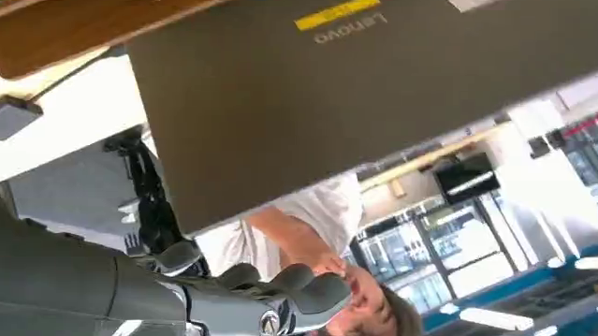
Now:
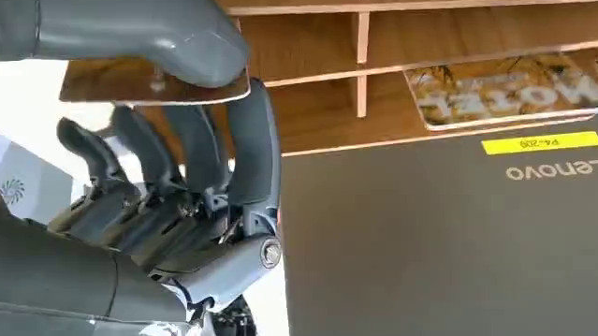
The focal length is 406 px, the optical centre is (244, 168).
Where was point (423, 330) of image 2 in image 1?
[269, 165]
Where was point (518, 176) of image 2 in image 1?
[324, 39]
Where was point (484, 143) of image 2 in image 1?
[296, 22]
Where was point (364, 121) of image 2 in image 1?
[161, 1]
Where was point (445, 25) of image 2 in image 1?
out of view
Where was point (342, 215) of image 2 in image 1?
[196, 106]
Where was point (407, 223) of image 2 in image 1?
[247, 96]
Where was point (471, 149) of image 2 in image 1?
[285, 28]
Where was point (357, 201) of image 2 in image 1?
[206, 92]
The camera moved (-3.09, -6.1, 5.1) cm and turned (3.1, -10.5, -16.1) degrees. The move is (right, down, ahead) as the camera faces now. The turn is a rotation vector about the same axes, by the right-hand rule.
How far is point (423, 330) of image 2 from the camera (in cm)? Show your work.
In image 1: (269, 165)
Lens distortion: small
Without the rotation = (269, 165) rotated by (-3.1, 10.5, 16.1) degrees = (341, 205)
Shift in y = 205 - 330 = -125 px
Pixels from centre = 205 - 168 = 37 px
Depth = (focal length · move down - pixels from centre · move ahead) / shift = (406 · (-6.1) - 37 · 5.1) / (-125) = (-2476.6 - 188.7) / (-125) = -2665.3 / (-125) = 21.3 cm
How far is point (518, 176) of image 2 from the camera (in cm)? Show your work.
In image 1: (324, 39)
Lens distortion: small
Without the rotation = (324, 39) rotated by (-3.1, 10.5, 16.1) degrees = (434, 94)
Shift in x = 434 - 518 = -84 px
Pixels from centre = 434 - 244 = 190 px
Depth = (focal length · move right - pixels from centre · move ahead) / shift = (406 · (-3.09) - 190 · 5.1) / (-84) = (-1254.54 - 969) / (-84) = -2223.54 / (-84) = 26.5 cm
